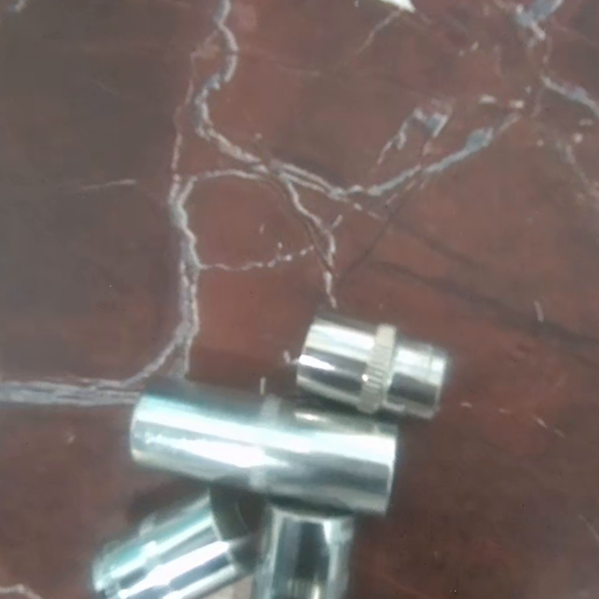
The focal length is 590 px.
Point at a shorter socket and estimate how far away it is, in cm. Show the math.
Location: (299, 587)
Endpoints: (253, 578), (346, 591)
Size in the image = √((346 - 253)² + (591 - 578)²) = 94 px
Real size ≈ 1.7 cm
Distance = focal length × real size / size in the image = 590 × 1.7 / 94 = 10.7 cm
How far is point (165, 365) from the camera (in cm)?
12.3
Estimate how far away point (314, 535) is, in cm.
10.5
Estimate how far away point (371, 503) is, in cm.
10.5
